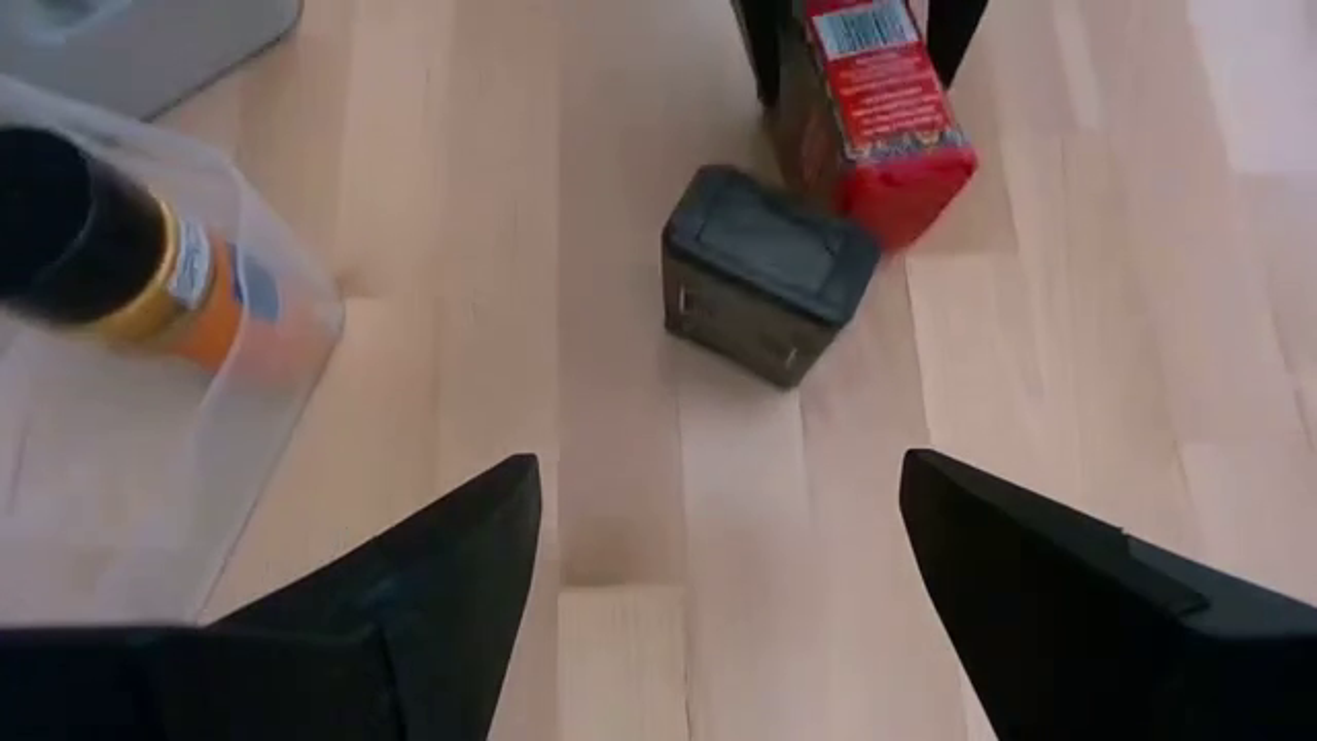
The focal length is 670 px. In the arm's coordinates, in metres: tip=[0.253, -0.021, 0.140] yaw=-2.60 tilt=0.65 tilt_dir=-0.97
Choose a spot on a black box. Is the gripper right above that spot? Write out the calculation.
Black box: at (766, 272)
Going straight down, the gripper lands at: (698, 530)
Gap right in the image ~ 0.017 m
Gap up in the image ~ 0.065 m
Image right, in the arm's axes = (cos(yaw), sin(yaw)) = (cos(-2.60), sin(-2.60)) = (-0.857, -0.516)
Image up, in the arm's axes = (-sin(yaw), cos(yaw)) = (0.516, -0.857)
Move = gap right * image right + gap up * image up = 0.017 * (-0.857, -0.516) + 0.065 * (0.516, -0.857) = (0.019, -0.064) m
New position = tip + move = (0.253, -0.021) + (0.019, -0.064) = (0.272, -0.085) m
Distance to move = sqrt(0.019**2 + (-0.064)**2) = 0.067 m
Lined up (within 0.02 m)? 0.067 >= 0.02, so no
